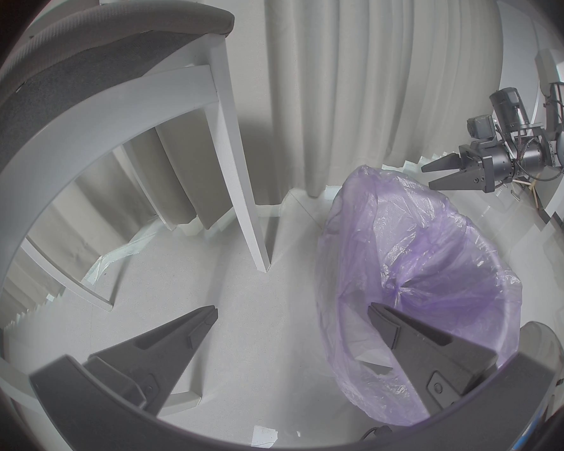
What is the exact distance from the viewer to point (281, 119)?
379 millimetres

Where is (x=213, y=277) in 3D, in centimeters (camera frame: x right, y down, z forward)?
(-17.5, 13.2, 39.0)

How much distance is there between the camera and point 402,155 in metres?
0.625

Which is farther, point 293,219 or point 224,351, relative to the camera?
point 293,219

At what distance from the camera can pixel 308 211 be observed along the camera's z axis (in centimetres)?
54.9

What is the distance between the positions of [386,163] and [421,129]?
25.1 centimetres

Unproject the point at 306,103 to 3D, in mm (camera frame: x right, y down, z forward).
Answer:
(57, -302, 346)

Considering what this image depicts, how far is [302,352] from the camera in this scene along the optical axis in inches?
10.41

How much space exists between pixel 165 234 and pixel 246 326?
436 millimetres

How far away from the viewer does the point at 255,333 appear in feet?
0.969

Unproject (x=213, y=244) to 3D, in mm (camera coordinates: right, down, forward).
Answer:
(-204, 57, 469)

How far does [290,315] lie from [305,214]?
0.323 m

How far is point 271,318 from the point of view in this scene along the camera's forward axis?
31.5 centimetres

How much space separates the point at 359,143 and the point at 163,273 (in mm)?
765

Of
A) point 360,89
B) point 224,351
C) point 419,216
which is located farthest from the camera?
point 360,89

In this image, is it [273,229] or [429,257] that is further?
[273,229]

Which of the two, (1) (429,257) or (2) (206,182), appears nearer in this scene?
(1) (429,257)

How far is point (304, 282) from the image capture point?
366 millimetres

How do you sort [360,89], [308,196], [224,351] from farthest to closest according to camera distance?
[308,196] → [360,89] → [224,351]

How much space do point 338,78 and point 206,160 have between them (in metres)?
0.401

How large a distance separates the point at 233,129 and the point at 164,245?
494mm

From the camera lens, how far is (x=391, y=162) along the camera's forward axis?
2.185 feet

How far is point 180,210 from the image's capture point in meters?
0.452
